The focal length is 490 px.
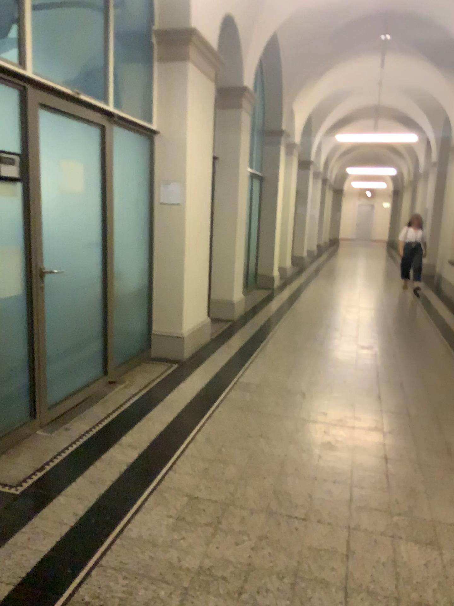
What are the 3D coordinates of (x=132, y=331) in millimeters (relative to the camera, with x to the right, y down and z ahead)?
(-869, 325, 4586)

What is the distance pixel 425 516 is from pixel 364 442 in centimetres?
82

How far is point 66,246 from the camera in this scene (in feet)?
11.3

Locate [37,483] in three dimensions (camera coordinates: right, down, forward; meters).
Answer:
(-1.01, 1.00, 2.64)

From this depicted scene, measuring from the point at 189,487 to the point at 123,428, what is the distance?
879mm

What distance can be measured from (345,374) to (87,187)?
287 centimetres

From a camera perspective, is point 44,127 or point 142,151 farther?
point 142,151

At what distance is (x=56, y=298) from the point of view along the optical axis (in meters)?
3.37

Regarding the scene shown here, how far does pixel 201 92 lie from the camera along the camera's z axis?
478 centimetres

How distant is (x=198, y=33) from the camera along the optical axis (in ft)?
14.8

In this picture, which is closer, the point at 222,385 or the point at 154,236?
the point at 222,385

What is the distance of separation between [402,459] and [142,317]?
2639 millimetres

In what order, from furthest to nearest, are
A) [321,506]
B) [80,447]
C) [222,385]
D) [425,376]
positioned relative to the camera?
[425,376] > [222,385] > [80,447] > [321,506]

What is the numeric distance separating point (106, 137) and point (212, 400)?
221 centimetres

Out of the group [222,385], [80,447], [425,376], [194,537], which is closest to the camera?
[194,537]

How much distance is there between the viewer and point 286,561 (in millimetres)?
2143

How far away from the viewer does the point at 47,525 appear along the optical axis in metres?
2.29

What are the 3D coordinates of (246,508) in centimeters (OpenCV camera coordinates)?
(10, 108, 250)

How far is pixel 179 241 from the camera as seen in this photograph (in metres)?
4.84

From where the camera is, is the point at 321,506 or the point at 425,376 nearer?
the point at 321,506

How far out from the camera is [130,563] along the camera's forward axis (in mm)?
2076

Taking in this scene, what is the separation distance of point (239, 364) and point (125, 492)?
2.39m

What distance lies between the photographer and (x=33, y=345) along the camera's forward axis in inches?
121
